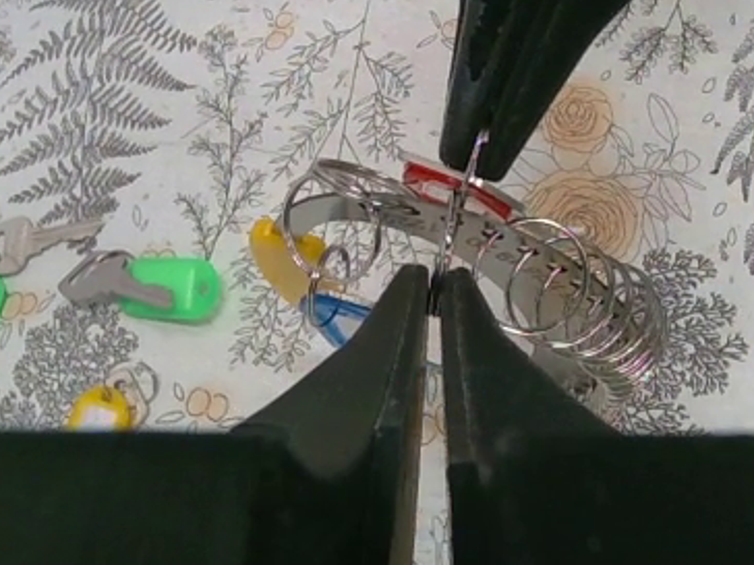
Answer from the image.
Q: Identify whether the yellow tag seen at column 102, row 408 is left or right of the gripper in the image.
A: left
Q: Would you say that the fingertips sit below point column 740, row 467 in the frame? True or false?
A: False.
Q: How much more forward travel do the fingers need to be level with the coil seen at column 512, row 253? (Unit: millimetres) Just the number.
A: 6
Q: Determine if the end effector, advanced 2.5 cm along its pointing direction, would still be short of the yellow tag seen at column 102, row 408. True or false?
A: True.
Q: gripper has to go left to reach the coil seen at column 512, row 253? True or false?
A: False.
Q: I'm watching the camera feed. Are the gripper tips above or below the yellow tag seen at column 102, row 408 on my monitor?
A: Above.
